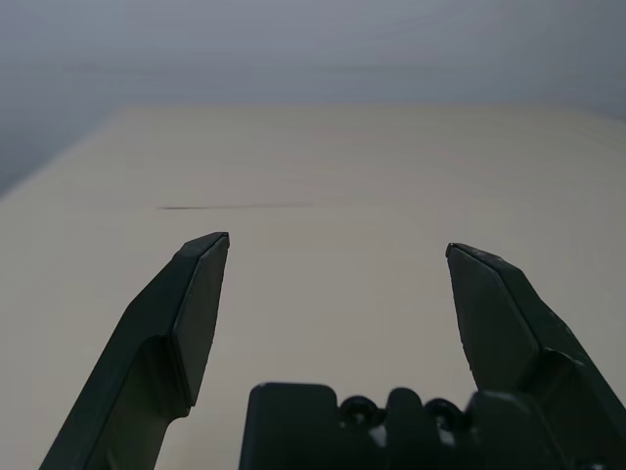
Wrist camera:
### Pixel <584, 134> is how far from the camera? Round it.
about 65 cm

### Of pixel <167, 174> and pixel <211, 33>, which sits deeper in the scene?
pixel <211, 33>

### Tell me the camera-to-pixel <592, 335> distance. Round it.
about 26 cm

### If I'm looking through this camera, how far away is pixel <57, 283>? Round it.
about 31 cm

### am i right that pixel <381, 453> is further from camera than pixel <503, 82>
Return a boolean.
false

